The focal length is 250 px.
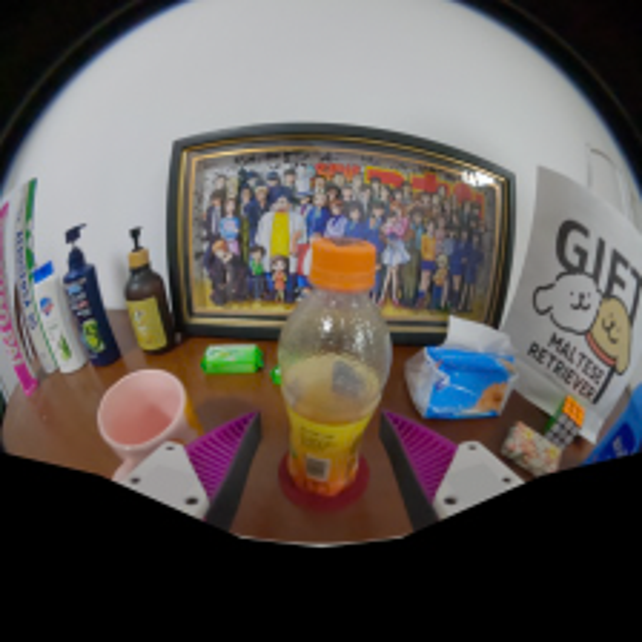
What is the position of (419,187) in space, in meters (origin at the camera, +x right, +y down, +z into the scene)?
(0.158, -0.215, 0.344)

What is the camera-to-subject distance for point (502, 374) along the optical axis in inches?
9.76

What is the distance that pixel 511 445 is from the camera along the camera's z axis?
0.205 meters

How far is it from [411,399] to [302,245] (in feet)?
0.900

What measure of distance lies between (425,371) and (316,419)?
197mm

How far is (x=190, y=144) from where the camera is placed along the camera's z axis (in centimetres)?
28.1

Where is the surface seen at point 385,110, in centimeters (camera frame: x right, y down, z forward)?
(11.2, -37.2, 31.3)

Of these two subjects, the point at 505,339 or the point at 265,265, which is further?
the point at 265,265

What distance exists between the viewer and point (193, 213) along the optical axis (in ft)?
1.131

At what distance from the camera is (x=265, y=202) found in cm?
34.9

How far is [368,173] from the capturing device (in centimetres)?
33.9

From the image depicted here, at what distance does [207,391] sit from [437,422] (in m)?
0.305

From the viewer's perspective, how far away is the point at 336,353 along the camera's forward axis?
107 millimetres

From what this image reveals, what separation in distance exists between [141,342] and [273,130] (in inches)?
15.47

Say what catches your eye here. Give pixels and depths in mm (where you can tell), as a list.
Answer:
- wooden desk (87, 431)
- orange cap (342, 267)
- small green packet (233, 359): 335 mm
- pink cup (141, 419): 192 mm
- clear plastic bottle (331, 379)
- white bag (577, 302)

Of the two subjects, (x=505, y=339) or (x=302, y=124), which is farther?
(x=302, y=124)

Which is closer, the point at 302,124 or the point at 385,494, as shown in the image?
the point at 385,494

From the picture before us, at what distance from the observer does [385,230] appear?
36.5 centimetres
